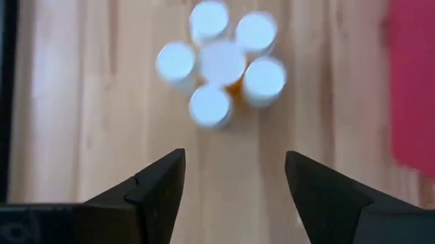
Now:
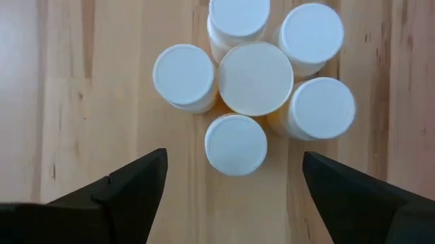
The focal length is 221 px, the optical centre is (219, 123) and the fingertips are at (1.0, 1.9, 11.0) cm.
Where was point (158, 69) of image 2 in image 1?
[161, 57]
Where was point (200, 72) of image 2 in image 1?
[187, 58]
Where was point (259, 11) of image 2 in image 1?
[221, 19]
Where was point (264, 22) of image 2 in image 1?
[225, 25]
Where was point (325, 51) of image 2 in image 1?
[264, 42]
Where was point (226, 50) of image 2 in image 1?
[202, 45]
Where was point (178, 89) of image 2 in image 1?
[173, 69]
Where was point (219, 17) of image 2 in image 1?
[197, 23]
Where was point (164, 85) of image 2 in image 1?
[165, 67]
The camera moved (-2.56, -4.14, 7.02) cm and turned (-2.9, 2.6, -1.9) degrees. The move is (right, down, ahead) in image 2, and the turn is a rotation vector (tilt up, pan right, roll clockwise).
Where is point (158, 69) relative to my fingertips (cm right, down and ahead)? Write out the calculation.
In image 1: (161, 57)
Lens distortion: small
Corrected for the turn = (161, 57) rotated by (2.9, -2.6, 1.9) degrees = (152, 42)
Parallax in y = 42 - 69 = -27 px
Pixels from centre = 42 - 123 = -81 px
Depth = (focal length × move down - pixels from centre × move ahead) / parallax = (221 × (-4.14) - (-81) × 7.02) / (-27) = (-914.94 - (-568.62)) / (-27) = -346.32 / (-27) = 12.8 cm
Right of the camera = (x - centre x) × depth / focal length = (158 - 219) × 12.8 / 221 = -3.5 cm
Down from the camera = (y - centre y) × depth / focal length = (69 - 123) × 12.8 / 221 = -3.1 cm
Offset = (right, down, depth) - fingertips = (-3.5, -3.1, 12.8) - (1.0, 1.9, 11.0) = (-4.5, -5.0, 1.8) cm
Between the fingers? no
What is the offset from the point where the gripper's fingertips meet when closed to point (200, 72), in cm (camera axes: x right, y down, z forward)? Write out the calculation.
In image 1: (187, 58)
Lens distortion: small
Corrected for the turn = (187, 58) rotated by (2.9, -2.6, 1.9) degrees = (178, 44)
Parallax in y = 44 - 72 = -28 px
Pixels from centre = 44 - 123 = -79 px
Depth = (focal length × move down - pixels from centre × move ahead) / parallax = (221 × (-4.14) - (-79) × 7.02) / (-28) = (-914.94 - (-554.58)) / (-28) = -360.36 / (-28) = 12.9 cm
Right of the camera = (x - centre x) × depth / focal length = (200 - 219) × 12.9 / 221 = -1.1 cm
Down from the camera = (y - centre y) × depth / focal length = (72 - 123) × 12.9 / 221 = -3.0 cm
Offset = (right, down, depth) - fingertips = (-1.1, -3.0, 12.9) - (1.0, 1.9, 11.0) = (-2.1, -4.9, 1.9) cm
Between the fingers? no
